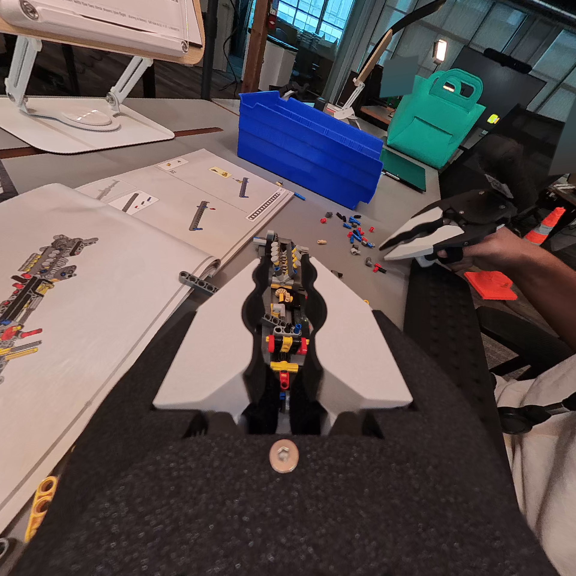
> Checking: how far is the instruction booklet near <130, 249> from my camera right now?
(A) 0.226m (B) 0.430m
(A) 0.226m
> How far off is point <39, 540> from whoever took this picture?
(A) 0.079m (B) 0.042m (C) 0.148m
(B) 0.042m
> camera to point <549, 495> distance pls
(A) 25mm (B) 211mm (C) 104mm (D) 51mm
(B) 211mm
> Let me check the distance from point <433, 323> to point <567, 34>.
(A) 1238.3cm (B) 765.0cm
(B) 765.0cm
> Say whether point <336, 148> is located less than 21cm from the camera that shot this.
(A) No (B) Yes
(A) No
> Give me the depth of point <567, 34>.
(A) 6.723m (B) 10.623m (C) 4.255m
(C) 4.255m
